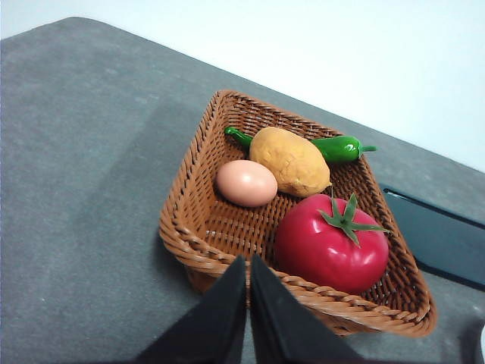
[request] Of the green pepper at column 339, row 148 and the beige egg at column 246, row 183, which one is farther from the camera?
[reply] green pepper
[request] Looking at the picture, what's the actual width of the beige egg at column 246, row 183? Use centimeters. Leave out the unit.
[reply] 5.8
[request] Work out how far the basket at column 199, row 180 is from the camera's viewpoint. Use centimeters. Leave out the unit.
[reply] 27.2
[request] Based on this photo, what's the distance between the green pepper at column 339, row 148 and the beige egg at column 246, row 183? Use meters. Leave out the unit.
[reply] 0.147
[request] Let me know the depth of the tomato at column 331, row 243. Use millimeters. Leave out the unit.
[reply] 236
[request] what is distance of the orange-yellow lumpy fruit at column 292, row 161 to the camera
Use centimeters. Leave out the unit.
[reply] 34.5
